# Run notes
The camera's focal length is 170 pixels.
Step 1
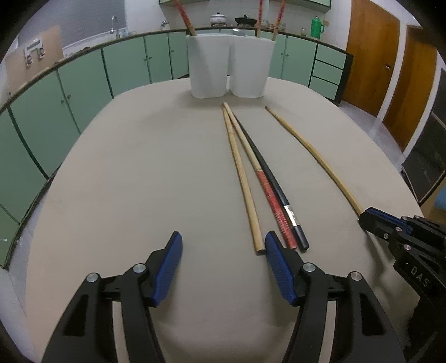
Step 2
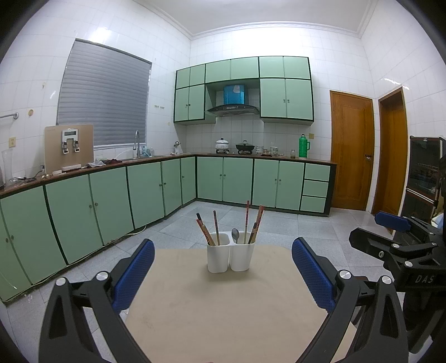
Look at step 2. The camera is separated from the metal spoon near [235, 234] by 0.546 meters.
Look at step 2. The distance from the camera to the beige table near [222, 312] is 0.364 meters.
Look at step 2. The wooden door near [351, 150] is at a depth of 2.220 meters.
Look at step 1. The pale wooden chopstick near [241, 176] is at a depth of 0.161 meters.
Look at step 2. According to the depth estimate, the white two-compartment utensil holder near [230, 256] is 0.518 meters from the camera.
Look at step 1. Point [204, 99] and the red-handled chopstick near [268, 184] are 0.218 meters apart.
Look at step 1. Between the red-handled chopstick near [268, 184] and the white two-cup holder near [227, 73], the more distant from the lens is the white two-cup holder.
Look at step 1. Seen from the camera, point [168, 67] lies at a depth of 1.610 meters.
